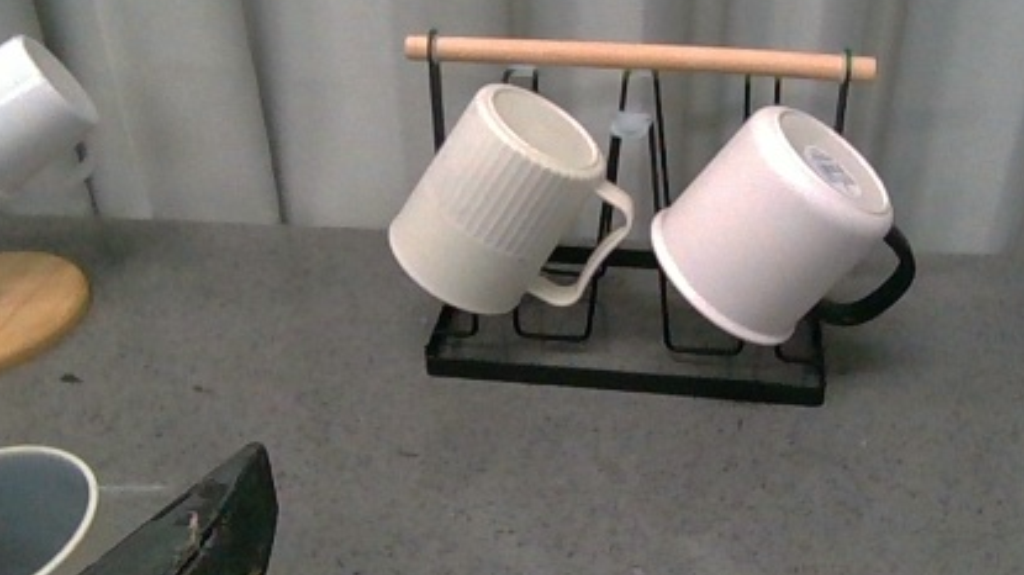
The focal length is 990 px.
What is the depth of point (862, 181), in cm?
48.0
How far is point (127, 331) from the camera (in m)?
0.602
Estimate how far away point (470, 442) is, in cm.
51.5
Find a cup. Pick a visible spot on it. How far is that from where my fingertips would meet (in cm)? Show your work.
Where the fingertips would meet: pixel (656, 469), depth ≈ 10.0 cm
Cup: pixel (514, 173), depth ≈ 47.3 cm
Ahead = object depth - fingertip depth = 47.3 - 10.0 = 37.3 cm
Right of the fingertips ≈ -3.9 cm
Down from the fingertips ≈ -5.8 cm
Distance = sqrt(ahead^2 + right^2 + down^2) = sqrt(37.3^2 + (-3.9)^2 + (-5.8)^2) = 37.9 cm
